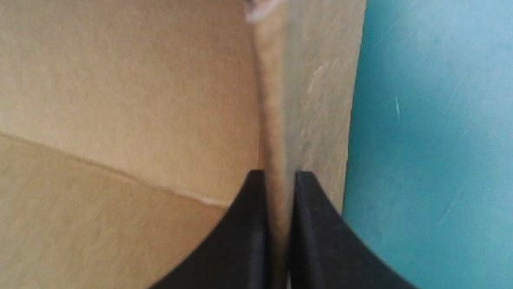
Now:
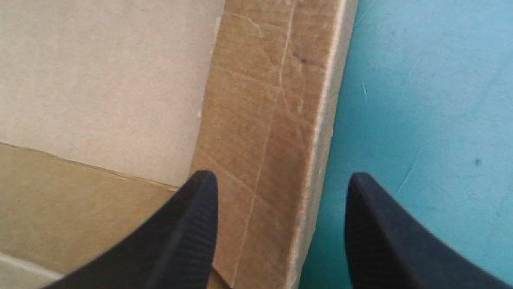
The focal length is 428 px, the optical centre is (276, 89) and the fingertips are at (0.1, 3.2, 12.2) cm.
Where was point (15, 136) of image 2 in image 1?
[17, 130]
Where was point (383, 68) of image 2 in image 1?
[421, 83]
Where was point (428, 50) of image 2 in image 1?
[478, 64]
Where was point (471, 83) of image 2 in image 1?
out of view
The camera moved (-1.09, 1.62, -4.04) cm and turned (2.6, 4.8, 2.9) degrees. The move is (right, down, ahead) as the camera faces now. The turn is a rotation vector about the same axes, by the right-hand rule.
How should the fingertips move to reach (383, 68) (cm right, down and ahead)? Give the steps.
Match in image 1: (421, 83)
Lens distortion: small
Without the rotation = (421, 83) rotated by (-2.6, -4.8, -2.9) degrees = (382, 96)
Shift in y = 96 − 68 = 28 px
Pixels from centre = 96 − 89 = 7 px
Depth = (focal length × move down − pixels from centre × move ahead) ÷ shift = (428 × 1.62 − 7 × (-4.04)) ÷ 28 = (693.36 − (-28.28)) ÷ 28 = 721.64 ÷ 28 = 25.8 cm
Right of the camera = (x − centre x) × depth ÷ focal length = (383 − 276) × 25.8 ÷ 428 = 6.5 cm
Down from the camera = (y − centre y) × depth ÷ focal length = (68 − 89) × 25.8 ÷ 428 = -1.3 cm
From the fingertips = (right, down, depth) − fingertips = (6.5, -1.3, 25.8) − (0.1, 3.2, 12.2) = (6.4, -4.5, 13.6) cm
Between the fingers? no
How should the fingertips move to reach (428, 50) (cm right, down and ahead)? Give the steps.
Match in image 1: (478, 64)
Lens distortion: small
Without the rotation = (478, 64) rotated by (-2.6, -4.8, -2.9) degrees = (434, 75)
Shift in y = 75 − 50 = 25 px
Pixels from centre = 75 − 89 = -14 px
Depth = (focal length × move down − pixels from centre × move ahead) ÷ shift = (428 × 1.62 − (-14) × (-4.04)) ÷ 25 = (693.36 − 56.56) ÷ 25 = 636.8 ÷ 25 = 25.5 cm
Right of the camera = (x − centre x) × depth ÷ focal length = (428 − 276) × 25.5 ÷ 428 = 9.1 cm
Down from the camera = (y − centre y) × depth ÷ focal length = (50 − 89) × 25.5 ÷ 428 = -2.3 cm
From the fingertips = (right, down, depth) − fingertips = (9.1, -2.3, 25.5) − (0.1, 3.2, 12.2) = (9.0, -5.5, 13.3) cm
Between the fingers? no
